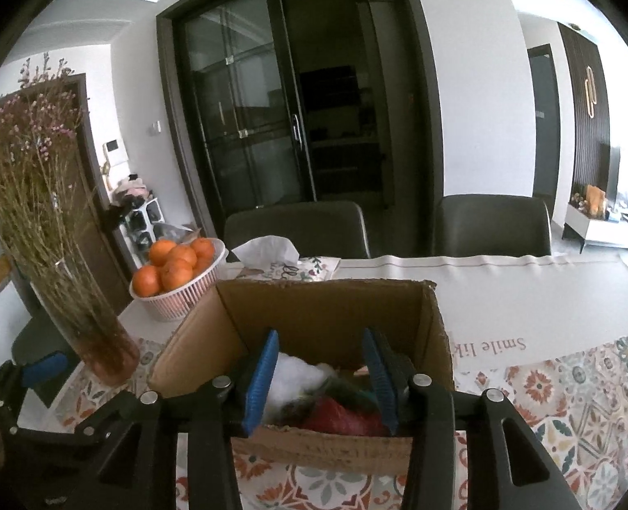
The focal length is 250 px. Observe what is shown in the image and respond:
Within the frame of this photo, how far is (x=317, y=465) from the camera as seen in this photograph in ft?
0.601

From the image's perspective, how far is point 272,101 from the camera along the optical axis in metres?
1.243

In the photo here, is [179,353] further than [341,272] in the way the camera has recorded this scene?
No

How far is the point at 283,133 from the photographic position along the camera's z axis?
1331 millimetres

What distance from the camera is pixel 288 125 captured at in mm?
1301

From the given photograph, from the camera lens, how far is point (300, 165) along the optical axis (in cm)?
139.5

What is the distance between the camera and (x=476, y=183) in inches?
43.84

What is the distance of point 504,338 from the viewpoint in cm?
29.2

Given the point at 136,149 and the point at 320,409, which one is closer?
the point at 320,409

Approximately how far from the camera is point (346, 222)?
1.853ft

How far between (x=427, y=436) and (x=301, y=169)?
4.807ft

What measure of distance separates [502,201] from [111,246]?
7.554ft

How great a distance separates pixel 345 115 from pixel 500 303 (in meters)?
1.302

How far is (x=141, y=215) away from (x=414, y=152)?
182.2cm

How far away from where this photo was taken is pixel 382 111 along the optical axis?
1.248m

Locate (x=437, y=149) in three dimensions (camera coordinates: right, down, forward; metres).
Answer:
(0.615, -0.535, 1.083)

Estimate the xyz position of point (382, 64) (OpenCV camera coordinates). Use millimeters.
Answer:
(376, -1093, 1099)

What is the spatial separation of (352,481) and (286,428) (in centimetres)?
15.5

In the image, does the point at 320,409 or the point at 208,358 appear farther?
the point at 208,358

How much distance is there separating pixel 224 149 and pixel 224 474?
1.689m

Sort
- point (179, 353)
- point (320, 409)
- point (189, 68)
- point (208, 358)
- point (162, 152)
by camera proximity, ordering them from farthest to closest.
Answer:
1. point (162, 152)
2. point (189, 68)
3. point (208, 358)
4. point (179, 353)
5. point (320, 409)

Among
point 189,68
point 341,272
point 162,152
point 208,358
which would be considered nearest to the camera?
point 208,358

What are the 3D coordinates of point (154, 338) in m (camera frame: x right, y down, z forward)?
(-0.330, 0.167, 0.423)
